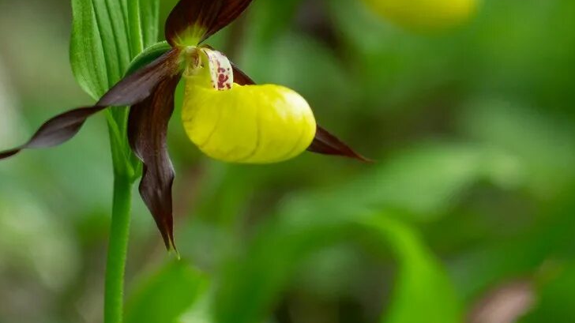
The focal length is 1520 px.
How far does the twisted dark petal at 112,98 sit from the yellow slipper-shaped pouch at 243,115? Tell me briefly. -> Roughly 31 mm in a straight line.
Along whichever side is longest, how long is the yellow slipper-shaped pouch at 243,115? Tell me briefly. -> Roughly 32 mm.
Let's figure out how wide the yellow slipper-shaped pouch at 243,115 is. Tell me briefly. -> The yellow slipper-shaped pouch at 243,115: about 19 mm.
